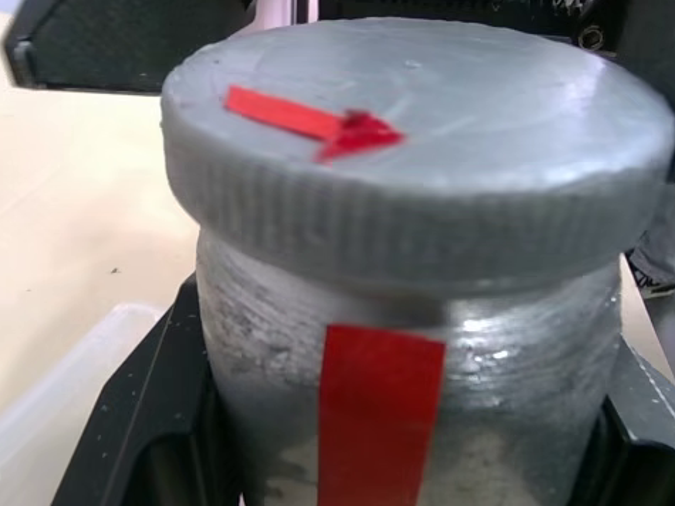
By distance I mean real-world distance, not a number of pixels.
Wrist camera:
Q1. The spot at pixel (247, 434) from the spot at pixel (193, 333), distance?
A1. 15 millimetres.

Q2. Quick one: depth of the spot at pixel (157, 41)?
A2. 86 millimetres.

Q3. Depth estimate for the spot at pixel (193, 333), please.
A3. 70 millimetres.

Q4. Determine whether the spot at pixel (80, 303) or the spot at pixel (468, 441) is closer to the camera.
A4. The spot at pixel (468, 441).

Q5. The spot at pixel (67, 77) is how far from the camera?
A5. 71 millimetres.

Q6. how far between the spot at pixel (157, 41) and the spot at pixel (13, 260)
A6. 310 millimetres.

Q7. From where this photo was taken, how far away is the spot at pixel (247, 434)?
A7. 63 millimetres.

